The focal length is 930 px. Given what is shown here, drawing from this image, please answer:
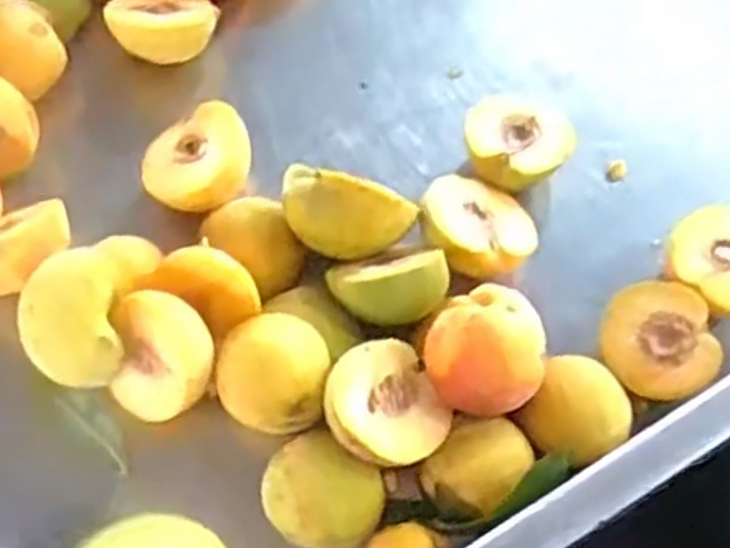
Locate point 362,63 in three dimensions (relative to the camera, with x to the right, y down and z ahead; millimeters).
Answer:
(-2, -126, 559)

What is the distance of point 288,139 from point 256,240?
95 millimetres

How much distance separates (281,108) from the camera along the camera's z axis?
0.560 meters

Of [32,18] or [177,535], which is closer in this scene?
[177,535]

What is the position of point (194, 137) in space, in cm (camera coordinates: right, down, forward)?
(-9.2, -7.4, 49.9)

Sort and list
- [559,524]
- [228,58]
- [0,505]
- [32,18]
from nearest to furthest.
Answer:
1. [559,524]
2. [0,505]
3. [32,18]
4. [228,58]

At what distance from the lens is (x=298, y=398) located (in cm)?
42.7

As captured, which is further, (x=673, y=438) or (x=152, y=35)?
(x=152, y=35)

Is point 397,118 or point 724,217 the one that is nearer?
point 724,217

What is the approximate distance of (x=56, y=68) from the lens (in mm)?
537

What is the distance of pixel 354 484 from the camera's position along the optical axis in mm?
428

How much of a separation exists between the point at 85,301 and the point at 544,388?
21.9cm

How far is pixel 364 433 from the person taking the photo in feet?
1.365

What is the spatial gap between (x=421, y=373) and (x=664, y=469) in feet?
0.376

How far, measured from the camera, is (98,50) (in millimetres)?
568

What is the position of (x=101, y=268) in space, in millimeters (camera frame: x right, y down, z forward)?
(-124, -3, 432)

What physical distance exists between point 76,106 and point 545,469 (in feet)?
1.144

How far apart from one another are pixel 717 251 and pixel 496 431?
153mm

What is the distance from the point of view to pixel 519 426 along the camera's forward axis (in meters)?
0.446

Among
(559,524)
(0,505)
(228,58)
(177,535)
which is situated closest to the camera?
(177,535)

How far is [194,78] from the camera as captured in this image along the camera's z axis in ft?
1.876

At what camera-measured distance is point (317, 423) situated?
1.405ft
